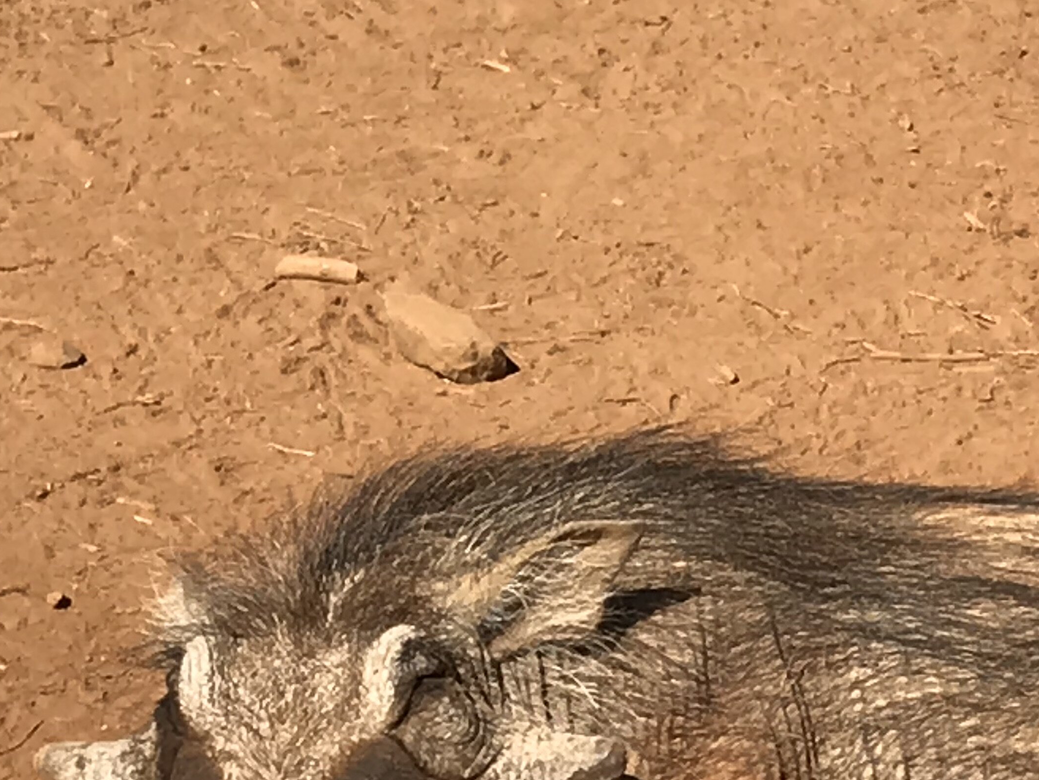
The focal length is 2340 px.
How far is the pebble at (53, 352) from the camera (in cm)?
651.2
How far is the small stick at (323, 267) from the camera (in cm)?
691.4
